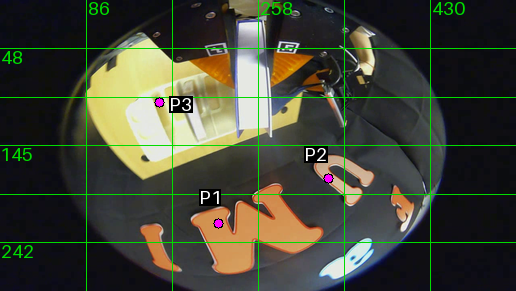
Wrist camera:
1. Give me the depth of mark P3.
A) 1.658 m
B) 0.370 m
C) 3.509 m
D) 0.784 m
B)
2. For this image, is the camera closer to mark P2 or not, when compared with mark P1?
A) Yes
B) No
B)
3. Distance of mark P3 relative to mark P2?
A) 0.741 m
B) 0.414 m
A)
